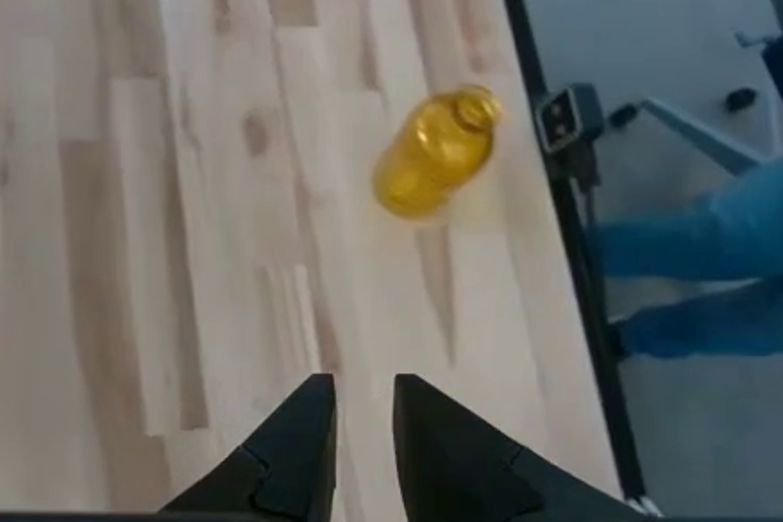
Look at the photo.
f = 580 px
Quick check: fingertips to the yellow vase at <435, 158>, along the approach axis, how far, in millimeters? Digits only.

305

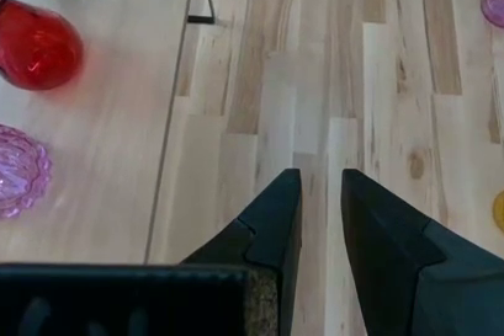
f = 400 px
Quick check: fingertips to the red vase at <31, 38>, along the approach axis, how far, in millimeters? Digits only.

208

